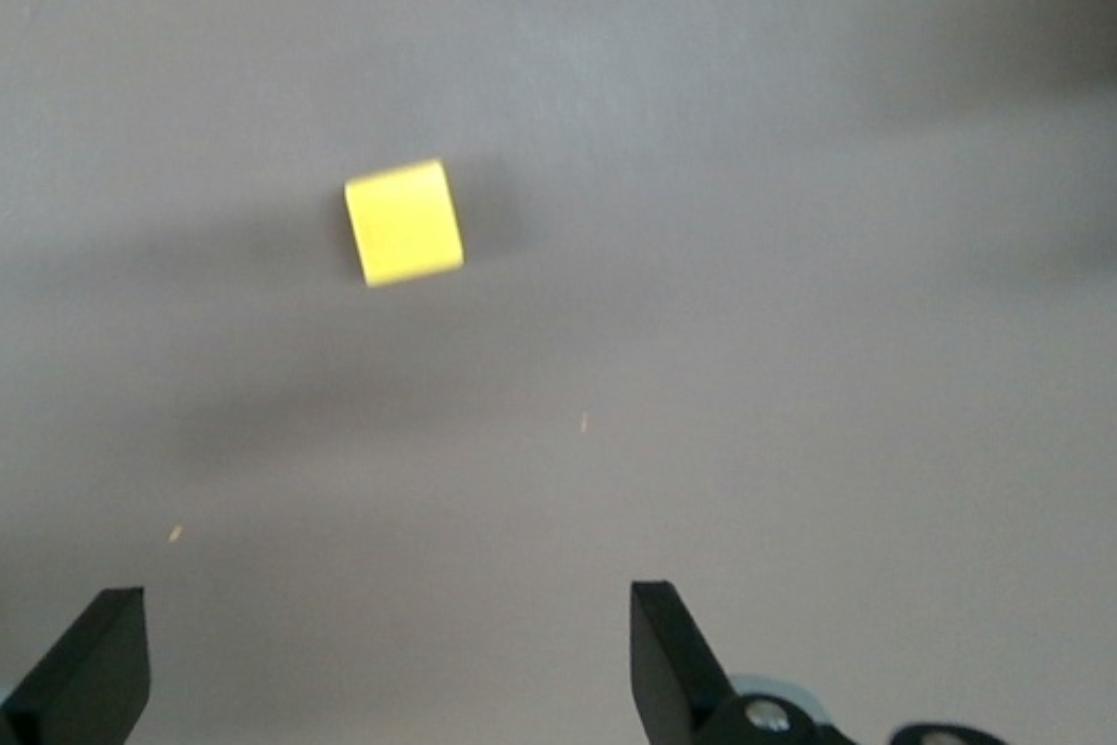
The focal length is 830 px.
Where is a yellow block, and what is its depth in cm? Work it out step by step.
Pixel: (401, 222)
Endpoints: (385, 171), (410, 279)
Size in pixels = sqrt((410 - 385)^2 + (279 - 171)^2) = 111 px
Real size ≈ 5.4 cm
Distance from the camera = focal length * real size / size in pixels = 830 * 5.4 / 111 = 40.4 cm
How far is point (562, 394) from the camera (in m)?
0.461
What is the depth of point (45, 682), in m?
0.117
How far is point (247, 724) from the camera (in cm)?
49.8
